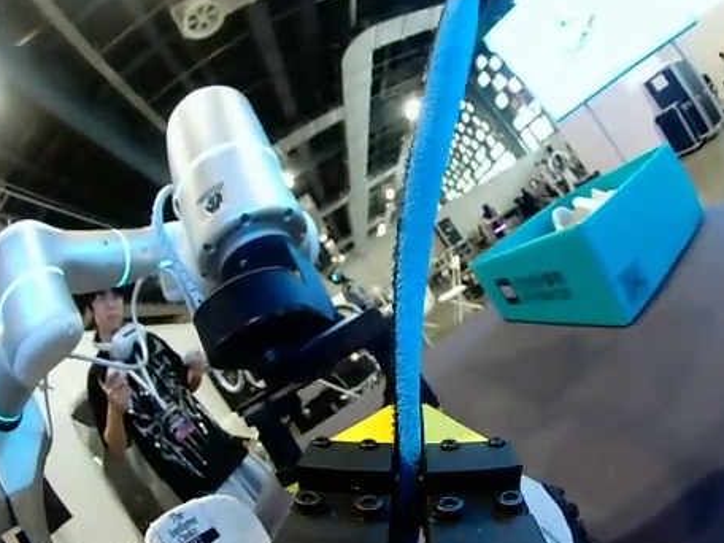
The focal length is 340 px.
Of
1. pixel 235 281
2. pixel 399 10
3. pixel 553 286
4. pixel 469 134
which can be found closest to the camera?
pixel 235 281

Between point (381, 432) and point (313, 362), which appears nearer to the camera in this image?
point (381, 432)

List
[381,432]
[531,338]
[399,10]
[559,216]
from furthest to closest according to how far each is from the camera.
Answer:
[399,10], [559,216], [531,338], [381,432]

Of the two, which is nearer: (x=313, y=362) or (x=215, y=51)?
(x=313, y=362)

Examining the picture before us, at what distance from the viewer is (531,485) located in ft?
0.406

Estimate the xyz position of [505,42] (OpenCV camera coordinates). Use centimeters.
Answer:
(72.7, -127.8, 139.3)

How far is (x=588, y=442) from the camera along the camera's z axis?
8.04 inches

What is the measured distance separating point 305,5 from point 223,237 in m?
5.350

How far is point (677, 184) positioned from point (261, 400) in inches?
23.51

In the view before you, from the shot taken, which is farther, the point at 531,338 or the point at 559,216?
the point at 559,216

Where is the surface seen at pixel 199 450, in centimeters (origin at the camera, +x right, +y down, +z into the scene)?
(-61.3, 62.5, 98.3)

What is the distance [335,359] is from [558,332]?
0.374m

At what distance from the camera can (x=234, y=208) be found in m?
0.219

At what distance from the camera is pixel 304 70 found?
4.907m

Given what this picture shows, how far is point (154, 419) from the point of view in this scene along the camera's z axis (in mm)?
947

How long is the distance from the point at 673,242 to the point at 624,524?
0.396 metres

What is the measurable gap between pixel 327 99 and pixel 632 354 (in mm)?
6546

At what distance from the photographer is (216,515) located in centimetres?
14.8

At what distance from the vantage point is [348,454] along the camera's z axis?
0.077 meters

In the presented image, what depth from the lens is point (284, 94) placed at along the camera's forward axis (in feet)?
17.040

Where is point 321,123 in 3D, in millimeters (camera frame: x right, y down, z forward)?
(-851, -2855, 6011)

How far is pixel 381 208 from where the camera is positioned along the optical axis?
292.57 inches

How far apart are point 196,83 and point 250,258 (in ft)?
17.544
